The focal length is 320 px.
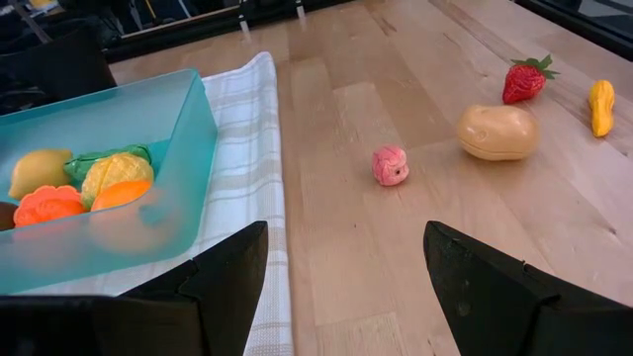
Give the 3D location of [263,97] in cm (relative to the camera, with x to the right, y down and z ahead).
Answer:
(-6.5, -9.9, 37.4)

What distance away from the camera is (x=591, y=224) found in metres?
0.194

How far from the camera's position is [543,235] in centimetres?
19.6

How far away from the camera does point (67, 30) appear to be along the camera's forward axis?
0.475 metres

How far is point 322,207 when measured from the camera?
24.8 centimetres

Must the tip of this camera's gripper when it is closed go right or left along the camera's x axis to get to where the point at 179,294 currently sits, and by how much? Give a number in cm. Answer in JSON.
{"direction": "left", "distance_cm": 3.7}

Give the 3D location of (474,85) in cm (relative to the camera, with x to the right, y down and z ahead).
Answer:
(15.7, -9.8, 32.4)

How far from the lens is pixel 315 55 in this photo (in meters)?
0.449

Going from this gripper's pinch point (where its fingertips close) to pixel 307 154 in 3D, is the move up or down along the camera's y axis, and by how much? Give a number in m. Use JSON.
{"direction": "up", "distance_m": 0.044}

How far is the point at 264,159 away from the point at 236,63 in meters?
0.263

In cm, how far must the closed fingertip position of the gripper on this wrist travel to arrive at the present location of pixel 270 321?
10.3

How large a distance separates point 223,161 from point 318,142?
94 millimetres

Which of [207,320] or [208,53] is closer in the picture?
[207,320]

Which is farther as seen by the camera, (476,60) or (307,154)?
(476,60)

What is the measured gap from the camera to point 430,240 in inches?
3.96

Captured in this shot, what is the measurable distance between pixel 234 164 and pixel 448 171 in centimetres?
18.6

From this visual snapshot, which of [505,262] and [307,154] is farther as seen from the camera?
[307,154]

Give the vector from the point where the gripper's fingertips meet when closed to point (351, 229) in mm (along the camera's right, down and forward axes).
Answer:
(13, 15, 118)

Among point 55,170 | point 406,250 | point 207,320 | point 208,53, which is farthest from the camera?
point 208,53

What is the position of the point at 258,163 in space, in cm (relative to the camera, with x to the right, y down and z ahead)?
(-5.5, -1.6, 29.0)

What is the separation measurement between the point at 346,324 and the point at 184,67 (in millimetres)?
491

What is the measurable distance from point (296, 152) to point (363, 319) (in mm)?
168

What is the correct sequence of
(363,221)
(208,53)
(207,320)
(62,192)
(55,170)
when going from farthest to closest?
(208,53), (55,170), (62,192), (363,221), (207,320)

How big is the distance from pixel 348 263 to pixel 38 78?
508mm

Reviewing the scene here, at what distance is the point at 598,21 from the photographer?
0.356m

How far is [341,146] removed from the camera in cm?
29.6

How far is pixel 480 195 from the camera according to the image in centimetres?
22.7
